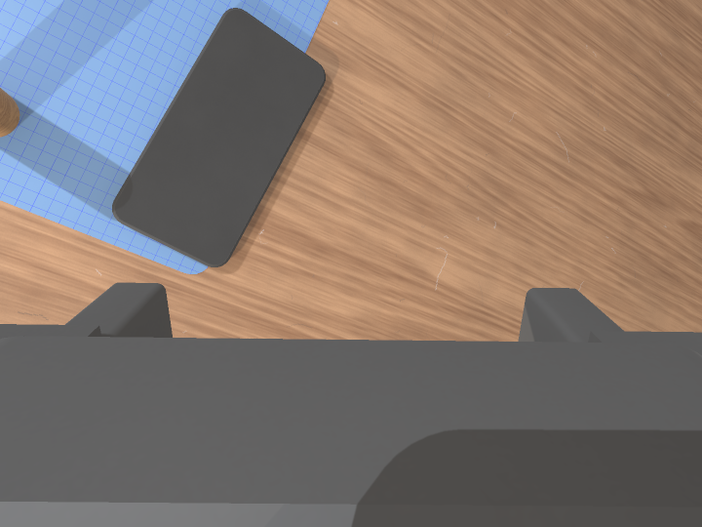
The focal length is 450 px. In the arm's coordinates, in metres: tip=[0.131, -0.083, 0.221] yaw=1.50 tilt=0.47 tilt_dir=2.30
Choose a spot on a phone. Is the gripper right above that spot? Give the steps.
Phone: at (220, 141)
Where the gripper would land: (247, 272)
Error right in the image ≈ -0.017 m
Error up in the image ≈ 0.086 m
Image right, in the arm's axes = (cos(yaw), sin(yaw)) = (cos(1.50), sin(1.50)) = (0.071, 0.997)
Image up, in the arm's axes = (-sin(yaw), cos(yaw)) = (-0.997, 0.071)
Move = error right * image right + error up * image up = -0.017 * (0.071, 0.997) + 0.086 * (-0.997, 0.071) = (-0.087, -0.011) m
Goal = tip + move = (0.131, -0.083) + (-0.087, -0.011) = (0.044, -0.094) m
Length of the move = sqrt((-0.087)^2 + (-0.011)^2) = 0.088 m
Lined up (within 0.02 m)? 0.088 >= 0.02, so no
